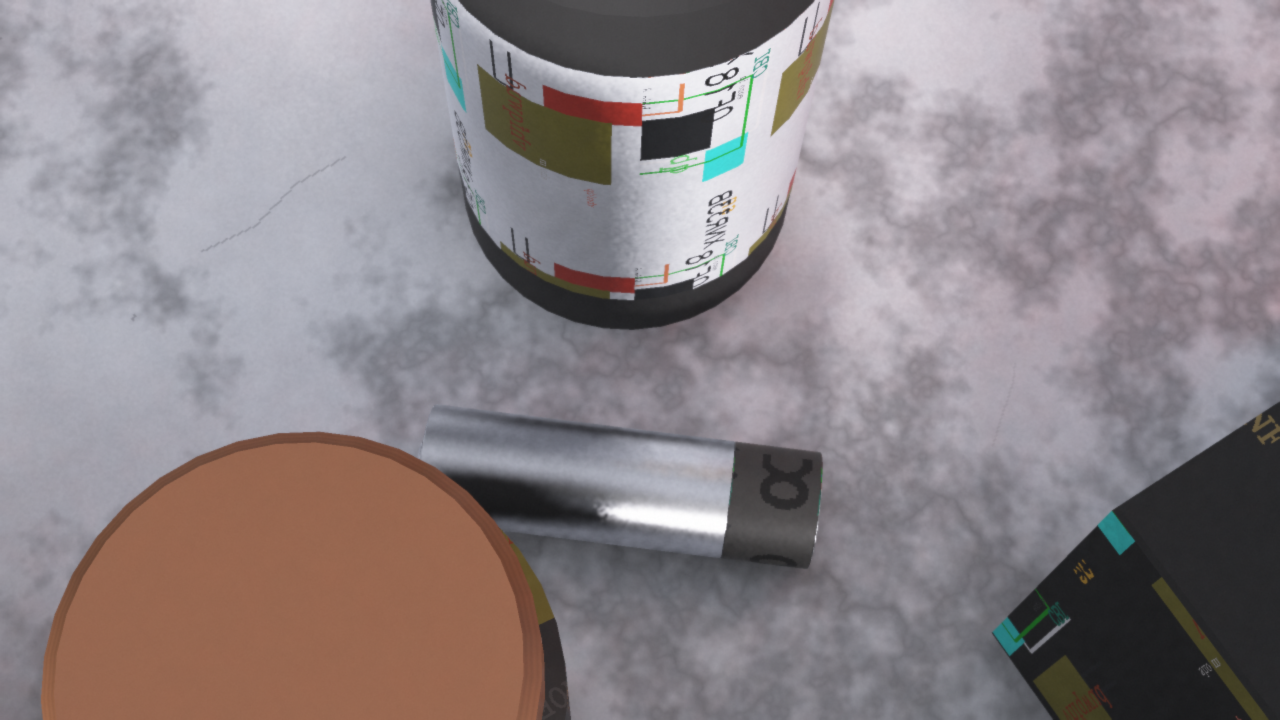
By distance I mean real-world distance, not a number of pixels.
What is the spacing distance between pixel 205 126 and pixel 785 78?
5.39 inches

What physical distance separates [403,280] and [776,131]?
0.090 metres

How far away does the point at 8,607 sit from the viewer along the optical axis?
31.6 cm

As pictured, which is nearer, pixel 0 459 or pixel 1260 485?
pixel 1260 485

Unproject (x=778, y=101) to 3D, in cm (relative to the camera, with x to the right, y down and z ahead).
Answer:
(2.1, -4.0, 27.3)

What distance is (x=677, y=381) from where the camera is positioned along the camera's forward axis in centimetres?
33.3

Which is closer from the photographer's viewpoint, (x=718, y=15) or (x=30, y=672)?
(x=718, y=15)

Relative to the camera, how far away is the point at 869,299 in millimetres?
340

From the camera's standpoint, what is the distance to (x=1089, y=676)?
0.284m

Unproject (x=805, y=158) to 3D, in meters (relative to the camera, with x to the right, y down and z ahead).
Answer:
(0.033, -0.040, 0.351)

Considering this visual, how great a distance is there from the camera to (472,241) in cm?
34.3

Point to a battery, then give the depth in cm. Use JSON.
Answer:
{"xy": [632, 485], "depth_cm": 30.4}

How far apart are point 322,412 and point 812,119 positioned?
0.113 m

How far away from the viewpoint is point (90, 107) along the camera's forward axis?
352 millimetres

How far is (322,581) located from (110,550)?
0.96 inches

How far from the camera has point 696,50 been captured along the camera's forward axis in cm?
24.3

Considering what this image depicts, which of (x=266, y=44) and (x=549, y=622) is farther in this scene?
(x=266, y=44)

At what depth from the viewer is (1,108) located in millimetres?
351
